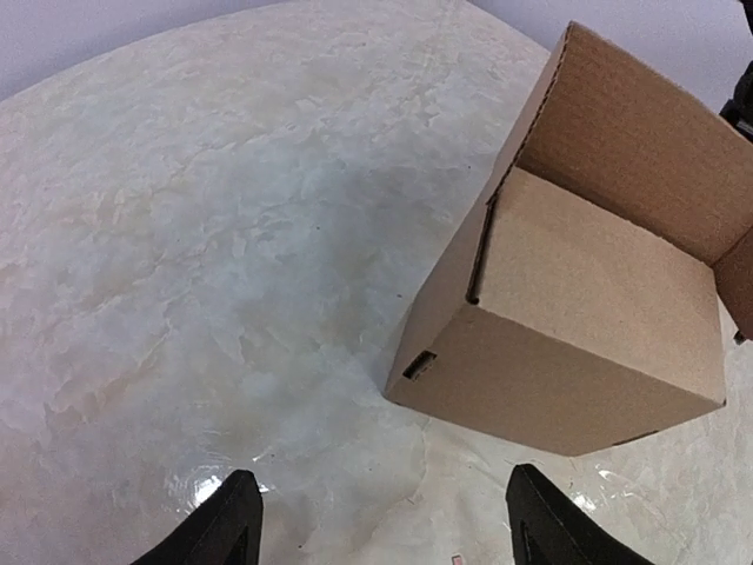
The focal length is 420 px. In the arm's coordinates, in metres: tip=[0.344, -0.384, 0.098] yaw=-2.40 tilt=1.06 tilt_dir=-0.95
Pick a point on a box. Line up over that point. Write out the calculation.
Box: at (560, 334)
Where the gripper would land: (343, 506)
Error right in the picture ≈ 0.049 m
Error up in the picture ≈ 0.037 m
Picture right, in the arm's axes = (cos(yaw), sin(yaw)) = (cos(-2.40), sin(-2.40)) = (-0.737, -0.675)
Picture up, in the arm's axes = (-sin(yaw), cos(yaw)) = (0.675, -0.737)
Move = error right × picture right + error up × picture up = 0.049 × (-0.737, -0.675) + 0.037 × (0.675, -0.737) = (-0.011, -0.060) m
Target = tip + move = (0.344, -0.384) + (-0.011, -0.060) = (0.333, -0.444) m
Distance to move = √((-0.011)² + (-0.060)²) = 0.061 m
Lined up before the move (within 0.02 m)? 0.061 ≥ 0.02, so no
